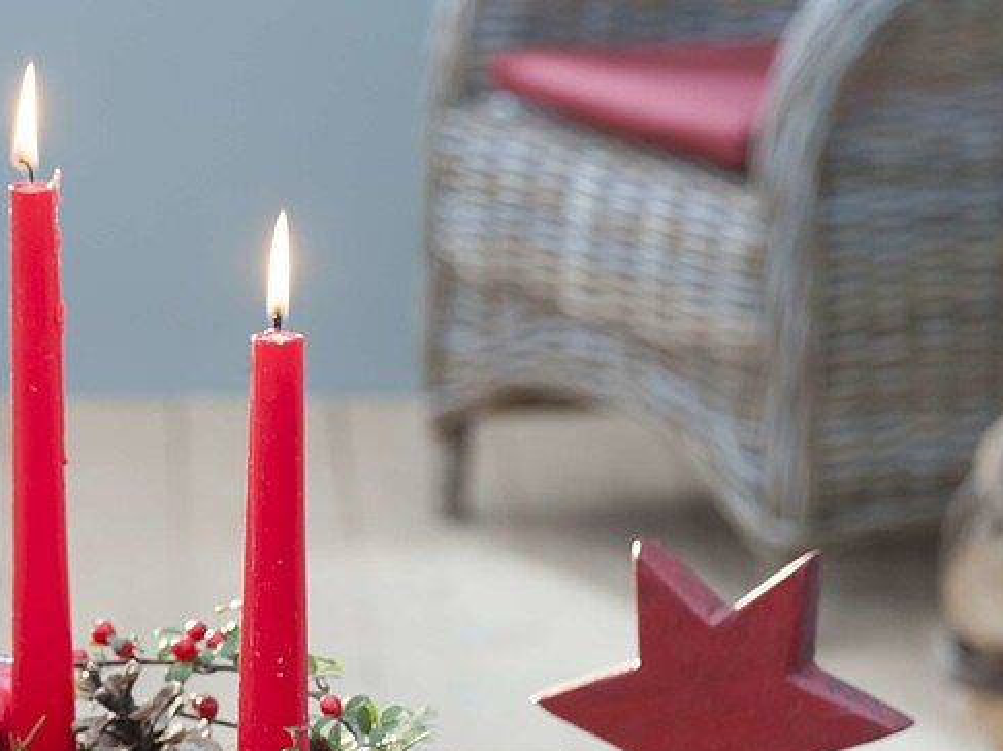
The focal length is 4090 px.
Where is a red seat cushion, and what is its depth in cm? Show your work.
Position in the image: (653, 91)
Endpoints: (492, 73), (764, 104)
Size in the image = √((764 − 492)² + (104 − 73)²) = 274 px
Real size ≈ 25.6 cm
Distance = focal length × real size ÷ size in the image = 4090 × 25.6 ÷ 274 = 382.1 cm
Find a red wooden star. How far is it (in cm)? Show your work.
Position in the image: (721, 700)
Endpoints: (618, 745), (812, 659)
Size in the image = √((812 − 618)² + (745 − 659)²) = 212 px
Real size ≈ 9.3 cm
Distance = focal length × real size ÷ size in the image = 4090 × 9.3 ÷ 212 = 179.4 cm
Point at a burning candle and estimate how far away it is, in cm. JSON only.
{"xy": [38, 467], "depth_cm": 154.8}
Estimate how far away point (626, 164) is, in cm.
380.5
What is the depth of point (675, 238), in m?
3.727
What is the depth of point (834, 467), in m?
3.703
